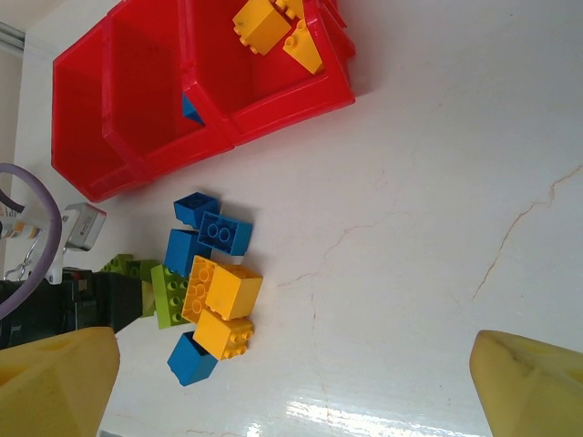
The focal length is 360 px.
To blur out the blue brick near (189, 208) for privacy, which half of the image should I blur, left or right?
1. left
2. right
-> 1
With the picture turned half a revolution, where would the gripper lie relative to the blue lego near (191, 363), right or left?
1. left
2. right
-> 1
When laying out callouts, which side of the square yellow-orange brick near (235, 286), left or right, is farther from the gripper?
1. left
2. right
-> 1
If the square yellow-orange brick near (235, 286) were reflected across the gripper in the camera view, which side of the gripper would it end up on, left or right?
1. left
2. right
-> 2
